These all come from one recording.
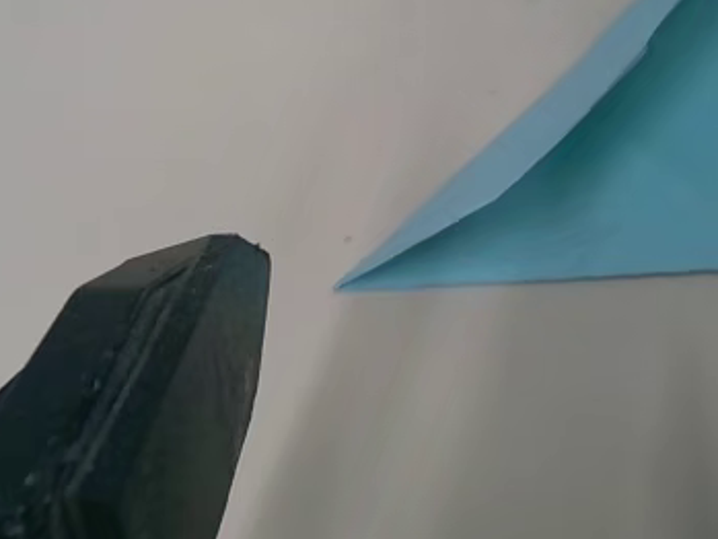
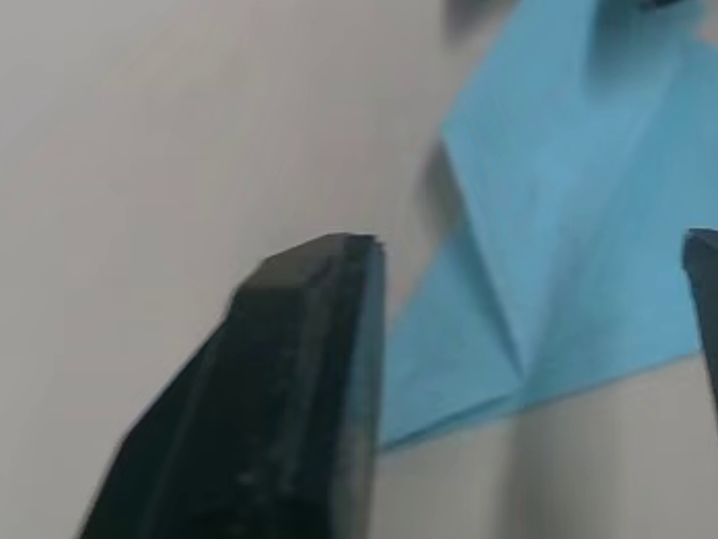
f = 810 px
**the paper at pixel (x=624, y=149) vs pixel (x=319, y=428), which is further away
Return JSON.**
{"value": "paper at pixel (x=624, y=149)"}

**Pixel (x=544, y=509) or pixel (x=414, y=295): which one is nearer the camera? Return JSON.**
{"value": "pixel (x=544, y=509)"}

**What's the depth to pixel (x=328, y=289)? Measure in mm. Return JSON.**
{"value_mm": 76}

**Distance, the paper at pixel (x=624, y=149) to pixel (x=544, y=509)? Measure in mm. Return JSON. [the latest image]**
{"value_mm": 81}

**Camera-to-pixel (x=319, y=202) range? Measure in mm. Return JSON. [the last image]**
{"value_mm": 182}

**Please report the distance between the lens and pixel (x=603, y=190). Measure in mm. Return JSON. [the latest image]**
{"value_mm": 171}

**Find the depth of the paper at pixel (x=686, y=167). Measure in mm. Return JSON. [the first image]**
{"value_mm": 183}

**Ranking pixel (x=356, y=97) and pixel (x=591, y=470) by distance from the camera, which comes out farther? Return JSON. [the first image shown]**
{"value": "pixel (x=356, y=97)"}

